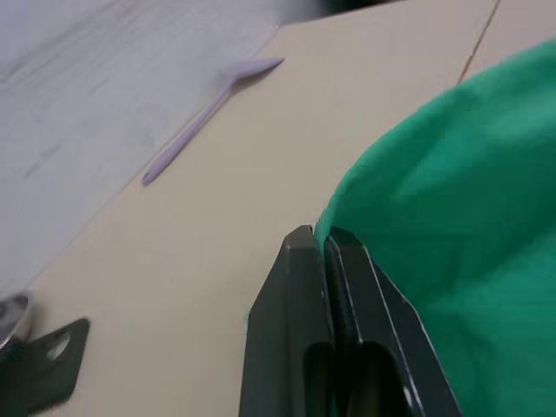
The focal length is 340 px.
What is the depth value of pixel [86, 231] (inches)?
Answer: Around 18.7 in.
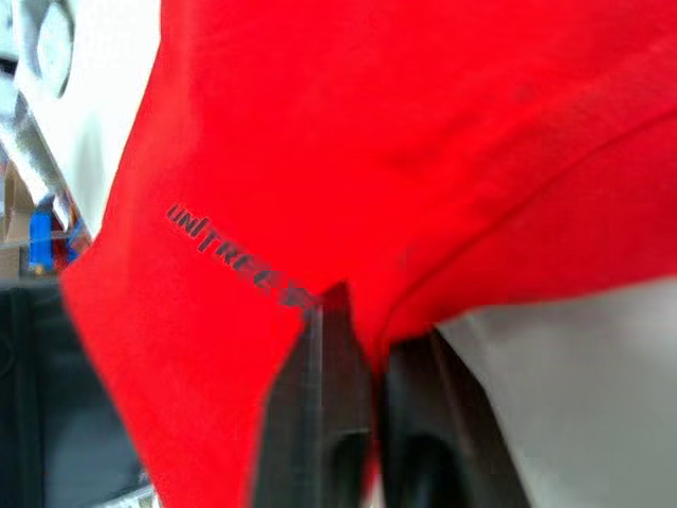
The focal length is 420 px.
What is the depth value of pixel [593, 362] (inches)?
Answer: Around 3.1 in.
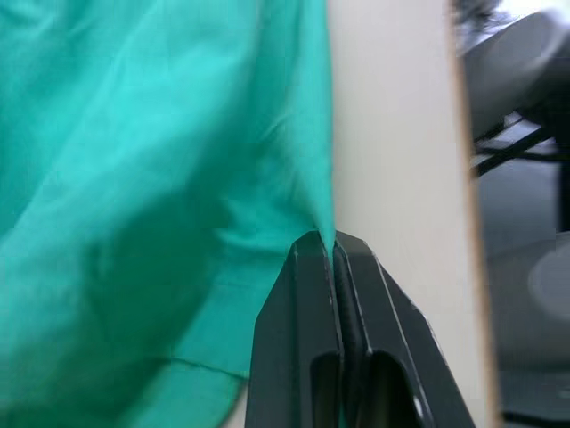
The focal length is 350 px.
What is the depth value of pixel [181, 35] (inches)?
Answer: Around 4.6 in.
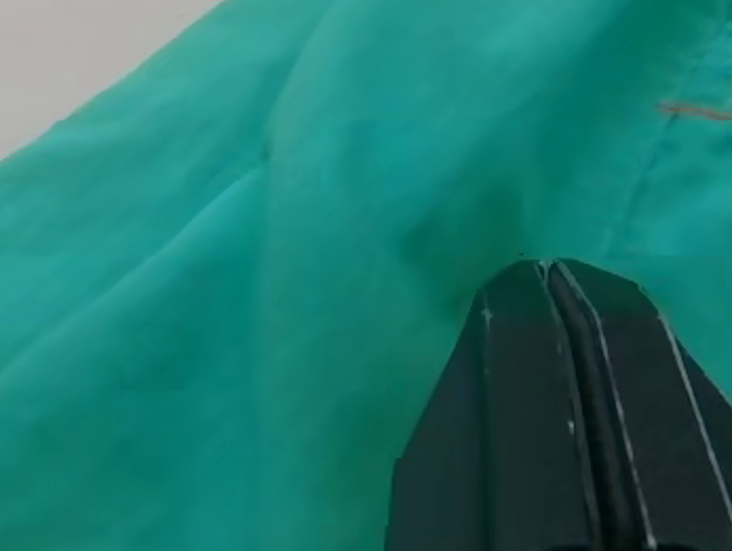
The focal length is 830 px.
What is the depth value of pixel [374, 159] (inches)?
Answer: Around 3.8 in.
